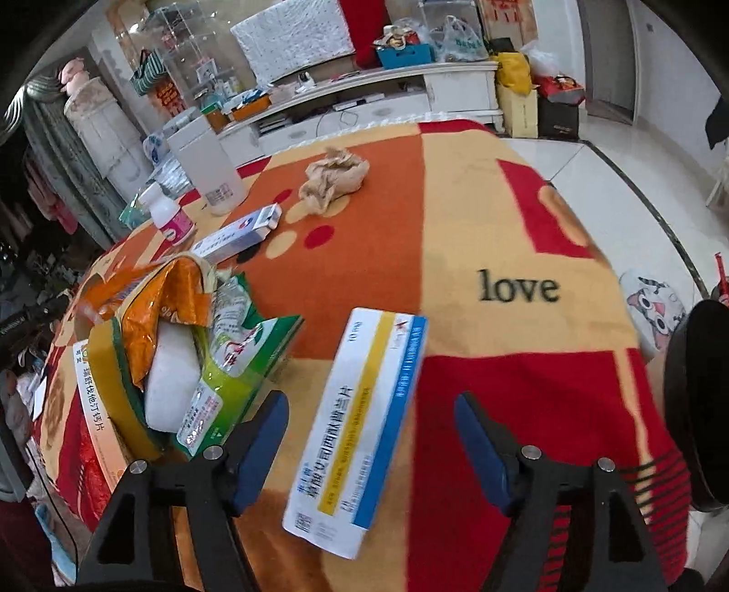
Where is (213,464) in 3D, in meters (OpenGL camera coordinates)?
(-0.045, -0.041, -0.066)

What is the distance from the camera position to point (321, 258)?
0.220m

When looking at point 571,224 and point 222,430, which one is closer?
point 222,430

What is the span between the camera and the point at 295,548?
11.1cm

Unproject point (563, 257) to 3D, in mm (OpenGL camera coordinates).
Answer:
(142, 48, -163)

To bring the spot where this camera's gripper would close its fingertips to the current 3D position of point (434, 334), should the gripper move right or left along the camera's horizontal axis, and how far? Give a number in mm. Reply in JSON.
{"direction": "right", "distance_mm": 38}

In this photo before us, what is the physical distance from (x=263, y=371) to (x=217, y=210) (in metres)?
0.317

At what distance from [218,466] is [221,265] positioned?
0.248m

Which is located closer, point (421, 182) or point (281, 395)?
point (281, 395)

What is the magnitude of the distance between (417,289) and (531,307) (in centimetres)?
7.5

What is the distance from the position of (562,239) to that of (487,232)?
63 millimetres

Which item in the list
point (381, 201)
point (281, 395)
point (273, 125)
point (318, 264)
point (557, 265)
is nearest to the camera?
point (281, 395)

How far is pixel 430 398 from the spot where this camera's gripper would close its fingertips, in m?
0.034

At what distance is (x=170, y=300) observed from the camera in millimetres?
147

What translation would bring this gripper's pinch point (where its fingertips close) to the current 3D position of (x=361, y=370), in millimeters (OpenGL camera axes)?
(-4, 14, -9)

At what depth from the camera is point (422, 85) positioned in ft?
3.861

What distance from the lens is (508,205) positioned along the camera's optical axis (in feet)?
0.669

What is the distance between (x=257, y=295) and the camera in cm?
21.8

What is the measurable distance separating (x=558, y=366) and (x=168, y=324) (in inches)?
9.71

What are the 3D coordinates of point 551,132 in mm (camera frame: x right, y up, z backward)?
(1117, 1162, -1129)

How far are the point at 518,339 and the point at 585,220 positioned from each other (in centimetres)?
105.0

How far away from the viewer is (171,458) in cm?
15.6

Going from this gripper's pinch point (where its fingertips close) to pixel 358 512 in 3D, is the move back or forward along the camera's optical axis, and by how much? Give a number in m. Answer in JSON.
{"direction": "back", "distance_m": 0.029}

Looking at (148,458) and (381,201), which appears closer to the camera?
(148,458)

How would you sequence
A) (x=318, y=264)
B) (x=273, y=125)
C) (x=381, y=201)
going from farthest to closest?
(x=273, y=125), (x=381, y=201), (x=318, y=264)

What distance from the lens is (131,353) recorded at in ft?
0.437

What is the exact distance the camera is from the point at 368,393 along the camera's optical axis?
5.13 inches
